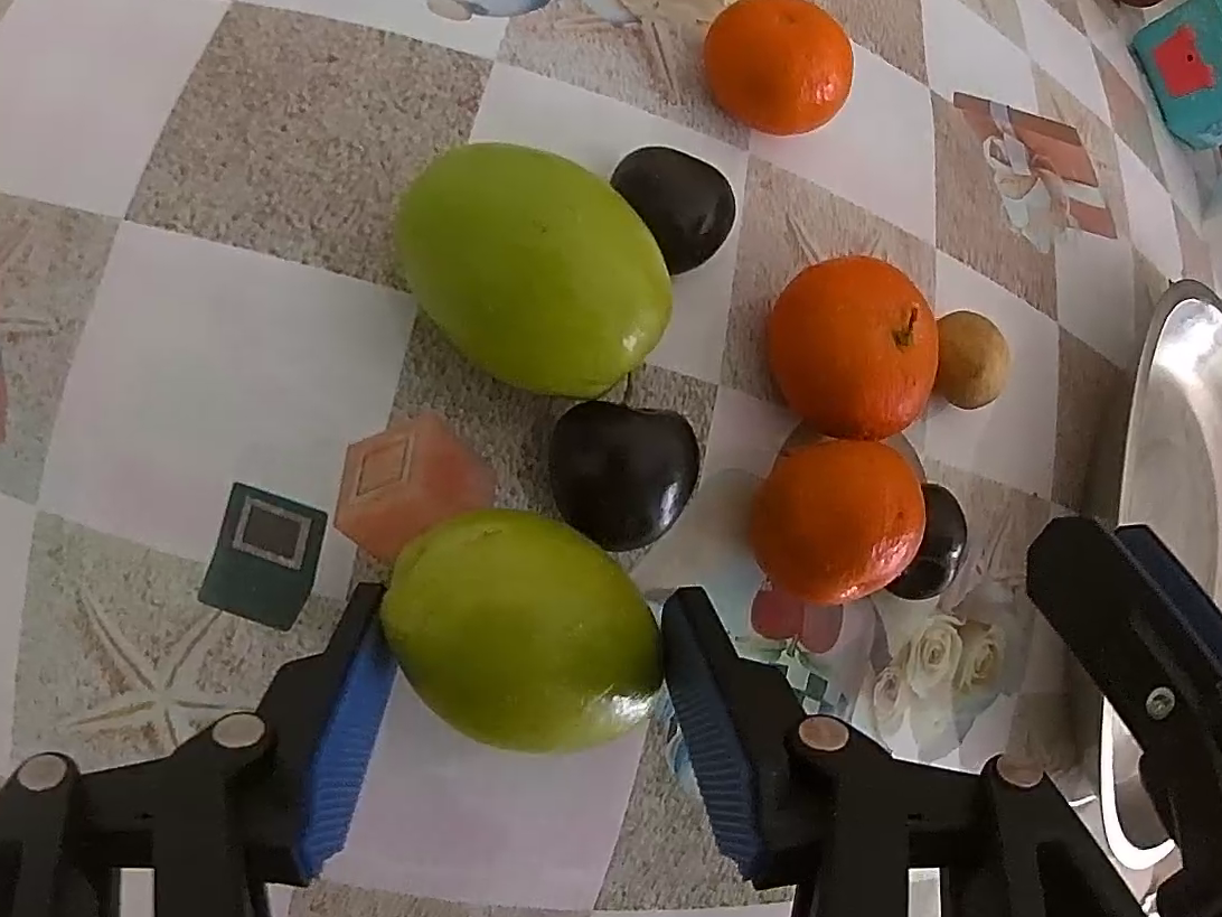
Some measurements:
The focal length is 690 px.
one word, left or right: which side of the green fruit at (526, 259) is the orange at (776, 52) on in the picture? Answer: right
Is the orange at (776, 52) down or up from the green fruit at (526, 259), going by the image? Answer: up
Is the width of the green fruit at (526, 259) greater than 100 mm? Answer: No.
